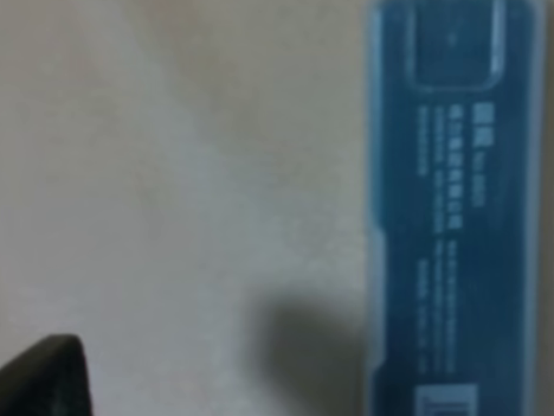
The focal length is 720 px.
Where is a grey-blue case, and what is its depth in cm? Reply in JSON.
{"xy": [458, 49], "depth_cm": 13.7}
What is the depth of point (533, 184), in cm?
14.1
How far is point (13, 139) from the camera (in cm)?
15.7
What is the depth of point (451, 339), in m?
0.145
